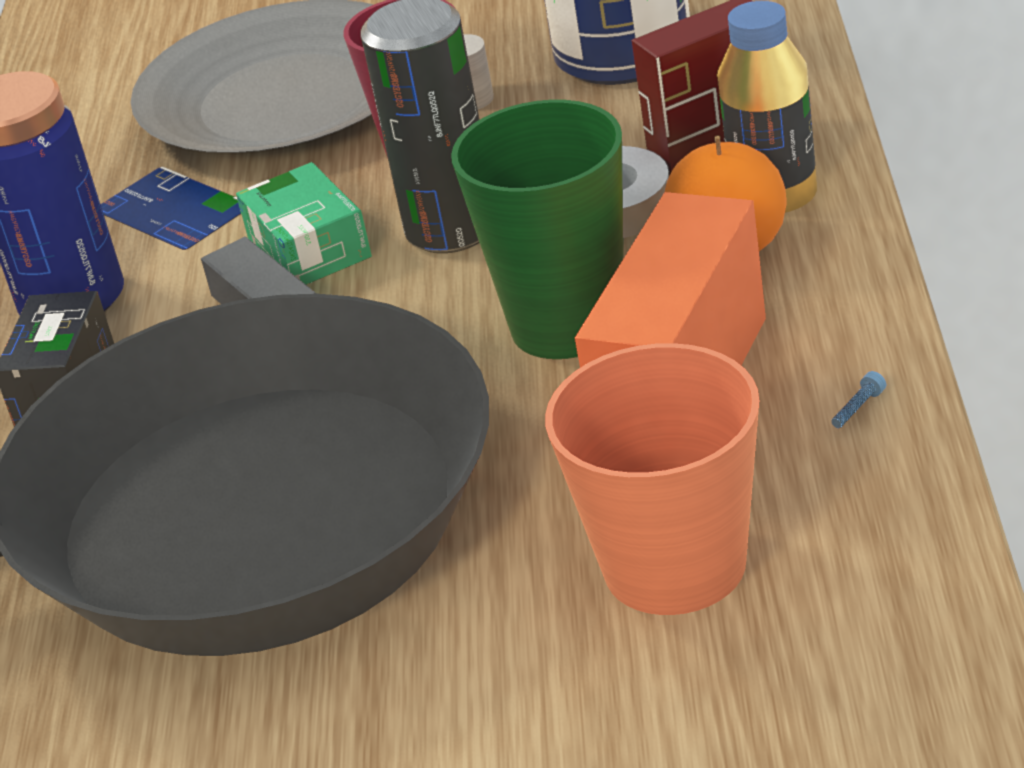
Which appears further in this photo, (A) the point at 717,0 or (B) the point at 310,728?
(A) the point at 717,0

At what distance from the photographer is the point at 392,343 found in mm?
1118

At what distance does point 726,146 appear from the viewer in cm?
116.5

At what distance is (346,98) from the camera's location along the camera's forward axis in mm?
1381

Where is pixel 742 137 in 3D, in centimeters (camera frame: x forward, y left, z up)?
(119.0, -12.3, 13.1)

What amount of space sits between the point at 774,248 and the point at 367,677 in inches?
14.00

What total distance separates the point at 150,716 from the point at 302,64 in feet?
1.87

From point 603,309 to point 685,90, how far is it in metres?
0.23

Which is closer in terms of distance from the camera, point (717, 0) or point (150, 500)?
point (150, 500)

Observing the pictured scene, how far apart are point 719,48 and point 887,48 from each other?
5.793 ft

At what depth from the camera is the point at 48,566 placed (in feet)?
3.41

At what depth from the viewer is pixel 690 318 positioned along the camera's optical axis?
103.0cm

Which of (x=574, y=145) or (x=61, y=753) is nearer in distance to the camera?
(x=61, y=753)

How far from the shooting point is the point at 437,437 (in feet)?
3.58

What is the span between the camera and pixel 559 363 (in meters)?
1.14

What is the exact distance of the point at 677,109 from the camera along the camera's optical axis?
122.4cm

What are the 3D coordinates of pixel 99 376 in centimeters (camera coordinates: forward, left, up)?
(112.3, 20.7, 0.4)
